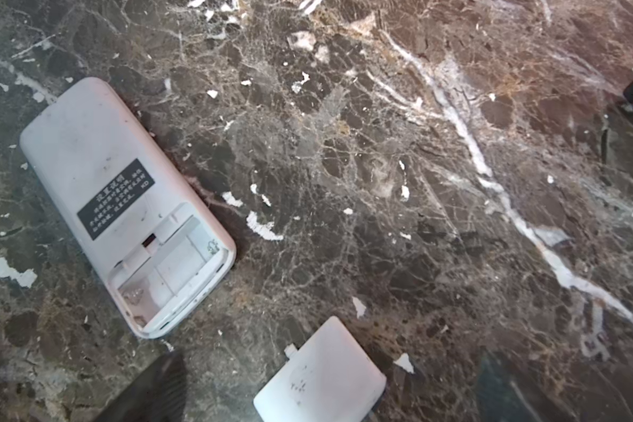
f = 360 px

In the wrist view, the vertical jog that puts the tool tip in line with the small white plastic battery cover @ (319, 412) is 2.4 inches down.
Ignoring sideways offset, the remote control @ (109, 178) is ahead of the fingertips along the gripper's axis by 3.8 inches.
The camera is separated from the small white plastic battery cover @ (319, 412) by 5.8 inches.
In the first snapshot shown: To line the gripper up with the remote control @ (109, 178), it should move 4.2 inches left and 0.1 inches up.
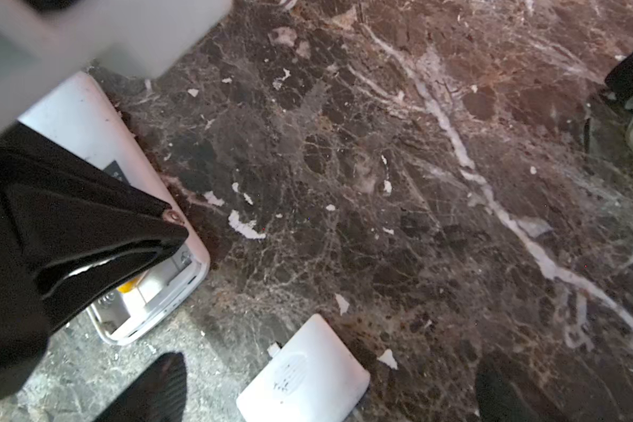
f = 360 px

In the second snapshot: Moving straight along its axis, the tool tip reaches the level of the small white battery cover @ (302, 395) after 1.2 inches.
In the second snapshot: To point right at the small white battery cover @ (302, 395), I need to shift 0.4 inches left and 2.2 inches down.
